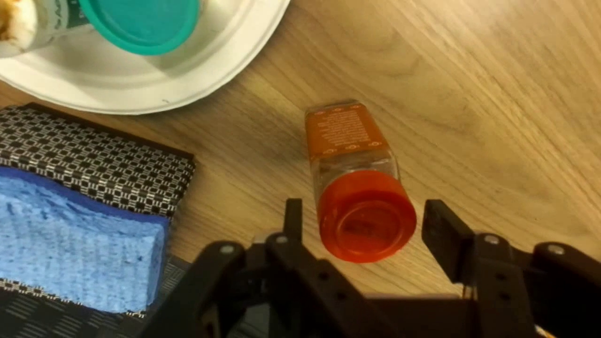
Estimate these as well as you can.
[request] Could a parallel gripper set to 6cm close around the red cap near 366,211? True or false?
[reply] True
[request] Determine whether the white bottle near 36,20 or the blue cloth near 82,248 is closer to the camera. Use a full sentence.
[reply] The nearer to the camera, of the white bottle near 36,20 and the blue cloth near 82,248, is the white bottle.
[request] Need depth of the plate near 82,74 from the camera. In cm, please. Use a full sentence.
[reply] The distance between the camera and the plate near 82,74 comes out to 20.0cm.
